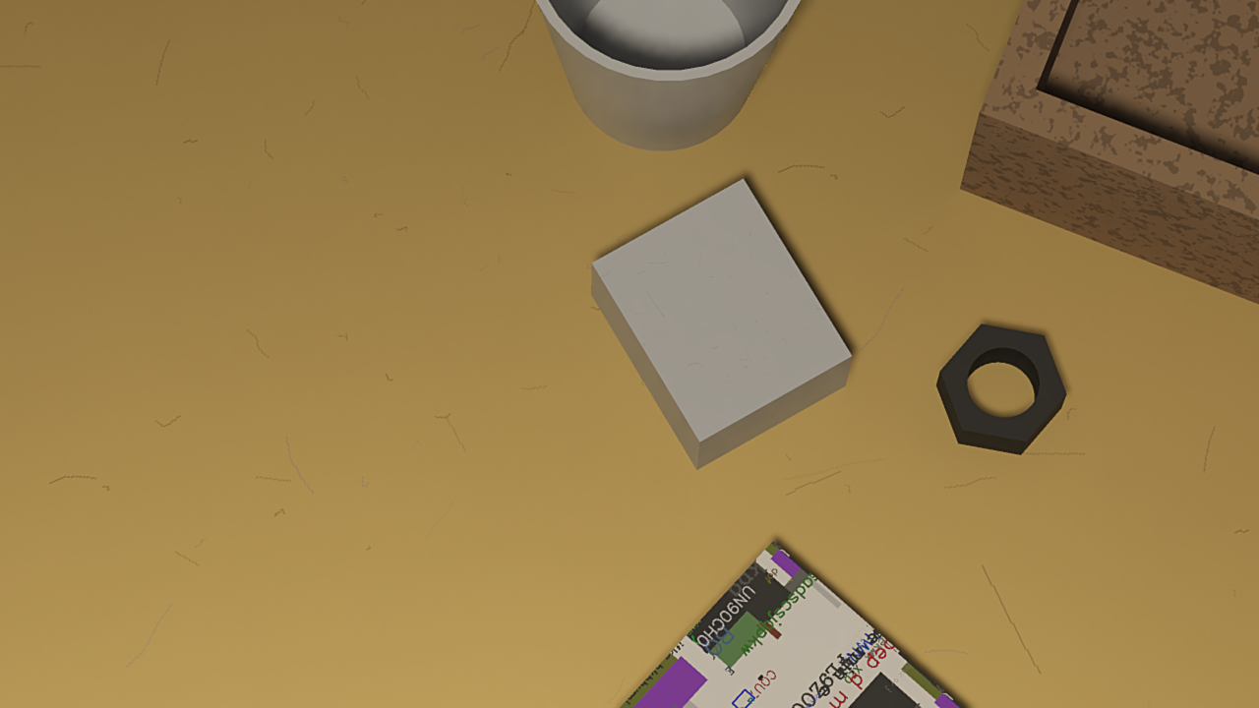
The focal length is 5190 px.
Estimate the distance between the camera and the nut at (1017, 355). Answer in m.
1.50 m

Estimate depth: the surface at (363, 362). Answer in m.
1.51 m

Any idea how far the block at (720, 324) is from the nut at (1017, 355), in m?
0.09 m

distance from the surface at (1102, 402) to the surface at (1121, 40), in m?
0.11 m

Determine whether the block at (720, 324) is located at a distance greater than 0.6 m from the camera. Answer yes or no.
yes

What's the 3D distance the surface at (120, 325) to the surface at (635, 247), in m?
0.15 m

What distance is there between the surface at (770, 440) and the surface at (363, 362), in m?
0.12 m

